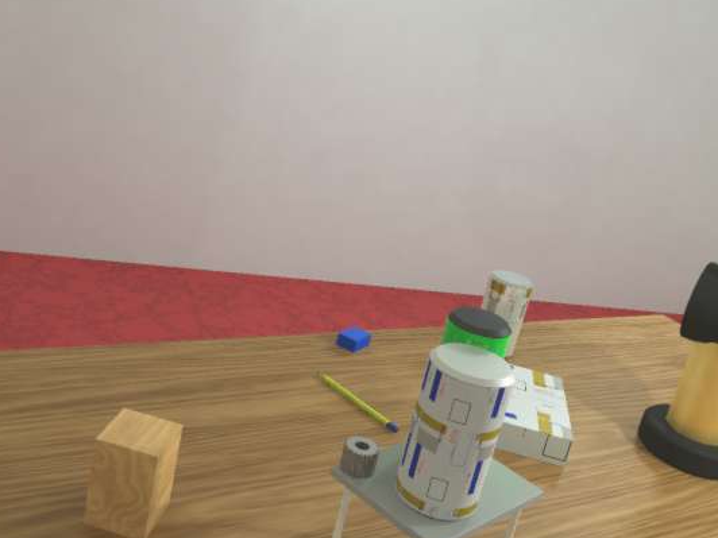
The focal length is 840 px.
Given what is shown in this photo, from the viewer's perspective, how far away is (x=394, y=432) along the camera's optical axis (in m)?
1.00

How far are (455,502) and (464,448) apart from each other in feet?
0.15

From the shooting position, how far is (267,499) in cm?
82.6

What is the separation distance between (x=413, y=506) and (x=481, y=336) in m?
0.14

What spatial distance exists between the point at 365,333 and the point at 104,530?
1.803ft

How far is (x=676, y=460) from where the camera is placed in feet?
3.51

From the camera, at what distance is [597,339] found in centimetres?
146.6

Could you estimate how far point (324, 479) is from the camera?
0.88m

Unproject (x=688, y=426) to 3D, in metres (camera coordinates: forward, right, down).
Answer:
(1.085, 0.422, 0.202)

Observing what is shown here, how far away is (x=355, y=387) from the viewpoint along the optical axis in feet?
3.58

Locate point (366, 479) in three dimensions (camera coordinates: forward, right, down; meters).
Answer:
(0.673, 0.006, 0.167)

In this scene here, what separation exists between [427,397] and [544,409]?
486 millimetres

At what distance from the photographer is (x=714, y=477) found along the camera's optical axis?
1064 mm

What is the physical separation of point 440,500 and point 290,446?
0.32 meters

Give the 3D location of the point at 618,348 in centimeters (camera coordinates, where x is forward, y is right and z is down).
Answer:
(144.5, 44.4, 13.6)

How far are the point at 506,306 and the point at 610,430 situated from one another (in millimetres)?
232

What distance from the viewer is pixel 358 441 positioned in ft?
2.24

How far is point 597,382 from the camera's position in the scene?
1285 mm
